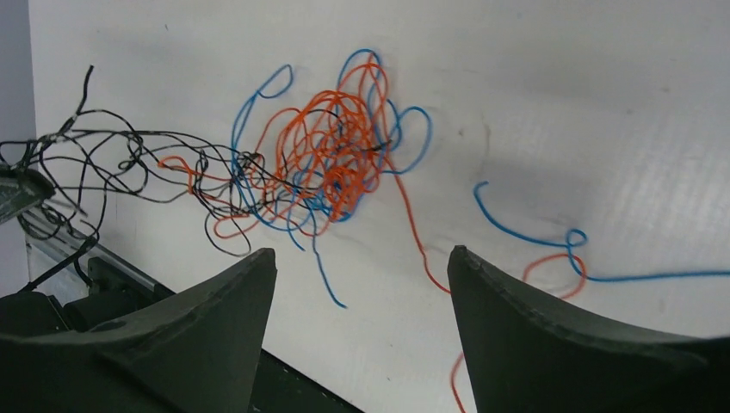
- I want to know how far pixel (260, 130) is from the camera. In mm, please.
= 314
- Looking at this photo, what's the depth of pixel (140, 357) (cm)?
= 6.0
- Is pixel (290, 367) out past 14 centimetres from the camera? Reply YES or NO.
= YES
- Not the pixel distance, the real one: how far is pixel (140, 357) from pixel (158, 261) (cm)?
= 41.1
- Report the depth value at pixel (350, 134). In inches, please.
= 10.6
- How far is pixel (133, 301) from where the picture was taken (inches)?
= 17.6
